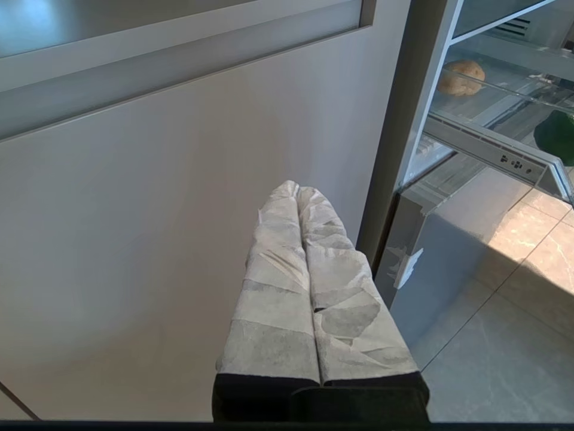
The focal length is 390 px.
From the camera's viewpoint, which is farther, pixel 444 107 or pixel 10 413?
pixel 444 107

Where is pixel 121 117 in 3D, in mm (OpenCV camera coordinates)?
(-124, -73, 286)

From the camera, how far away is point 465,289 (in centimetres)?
153.5

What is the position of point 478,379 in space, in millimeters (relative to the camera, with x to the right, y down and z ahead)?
(623, 535, 1310)

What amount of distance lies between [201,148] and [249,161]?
0.221 feet

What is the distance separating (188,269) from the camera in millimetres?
437

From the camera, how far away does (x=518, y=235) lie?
1.76 m

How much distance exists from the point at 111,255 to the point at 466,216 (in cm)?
71.7

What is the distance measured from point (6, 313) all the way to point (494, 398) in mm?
1402

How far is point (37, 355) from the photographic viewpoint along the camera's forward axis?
0.35m

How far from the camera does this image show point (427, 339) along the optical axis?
138.9 centimetres

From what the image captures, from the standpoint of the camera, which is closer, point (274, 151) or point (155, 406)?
point (274, 151)

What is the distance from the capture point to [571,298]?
1.55 metres

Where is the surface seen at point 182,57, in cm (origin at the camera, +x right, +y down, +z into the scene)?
(-8.3, -12.5, 30.5)

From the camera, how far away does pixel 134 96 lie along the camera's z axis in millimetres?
291

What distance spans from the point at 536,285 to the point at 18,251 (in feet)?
5.80

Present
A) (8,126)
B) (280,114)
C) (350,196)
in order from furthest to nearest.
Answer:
(350,196), (280,114), (8,126)

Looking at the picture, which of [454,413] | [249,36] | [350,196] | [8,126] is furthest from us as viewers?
[454,413]

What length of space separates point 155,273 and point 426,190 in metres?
0.47

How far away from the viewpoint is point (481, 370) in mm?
1332

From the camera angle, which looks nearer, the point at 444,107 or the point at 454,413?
the point at 444,107

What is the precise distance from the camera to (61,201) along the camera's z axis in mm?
288

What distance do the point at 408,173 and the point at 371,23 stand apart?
0.29 metres
